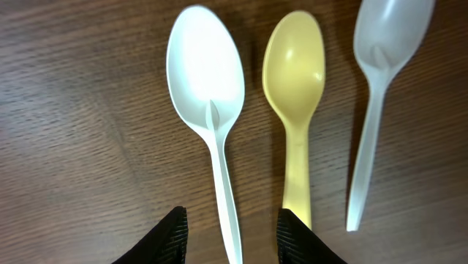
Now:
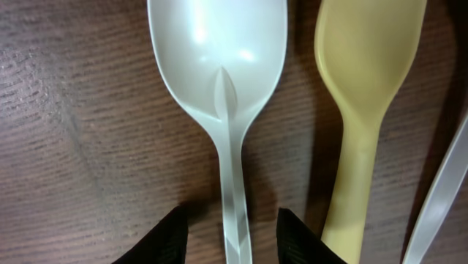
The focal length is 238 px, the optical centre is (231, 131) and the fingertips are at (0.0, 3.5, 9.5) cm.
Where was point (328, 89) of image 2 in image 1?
[273, 108]
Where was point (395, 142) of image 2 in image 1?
[326, 139]
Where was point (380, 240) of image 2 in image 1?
[328, 208]
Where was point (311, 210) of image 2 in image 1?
[276, 188]
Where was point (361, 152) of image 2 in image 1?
[298, 146]
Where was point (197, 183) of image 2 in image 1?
[198, 171]
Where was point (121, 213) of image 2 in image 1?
[150, 193]
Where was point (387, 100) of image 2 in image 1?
[311, 113]
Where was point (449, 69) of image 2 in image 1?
[353, 91]
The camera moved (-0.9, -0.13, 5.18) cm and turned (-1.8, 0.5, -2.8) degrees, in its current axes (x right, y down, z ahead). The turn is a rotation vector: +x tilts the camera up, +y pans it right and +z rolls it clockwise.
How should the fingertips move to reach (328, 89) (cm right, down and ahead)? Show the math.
Match in image 1: (273, 108)
Lens distortion: small
Corrected for the turn = (273, 108) rotated by (1.8, -0.5, 2.8) degrees = (272, 103)
Parallax in x = 272 - 328 = -56 px
Pixels from centre = 272 - 231 = 41 px
Depth = (focal length × move right - pixels from centre × move ahead) / parallax = (238 × (-0.9) - 41 × 5.18) / (-56) = (-214.2 - 212.38) / (-56) = -426.58 / (-56) = 7.6 cm
Right of the camera = (x - centre x) × depth / focal length = (328 - 231) × 7.6 / 238 = 3.1 cm
Down from the camera = (y - centre y) × depth / focal length = (89 - 131) × 7.6 / 238 = -1.3 cm
Offset = (right, down, depth) - fingertips = (3.1, -1.3, 7.6) - (0.0, 3.5, 9.5) = (3.1, -4.8, -1.9) cm
Would closing now pinch that exact spot? no
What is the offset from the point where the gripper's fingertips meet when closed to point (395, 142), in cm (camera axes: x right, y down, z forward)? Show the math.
Match in image 1: (326, 139)
Lens distortion: small
Corrected for the turn = (326, 139) rotated by (1.8, -0.5, 2.8) degrees = (323, 136)
Parallax in x = 323 - 395 = -72 px
Pixels from centre = 323 - 231 = 92 px
Depth = (focal length × move right - pixels from centre × move ahead) / parallax = (238 × (-0.9) - 92 × 5.18) / (-72) = (-214.2 - 476.56) / (-72) = -690.76 / (-72) = 9.6 cm
Right of the camera = (x - centre x) × depth / focal length = (395 - 231) × 9.6 / 238 = 6.6 cm
Down from the camera = (y - centre y) × depth / focal length = (142 - 131) × 9.6 / 238 = 0.4 cm
Offset = (right, down, depth) - fingertips = (6.6, 0.4, 9.6) - (0.0, 3.5, 9.5) = (6.6, -3.1, 0.1) cm
Would closing now pinch that exact spot? no
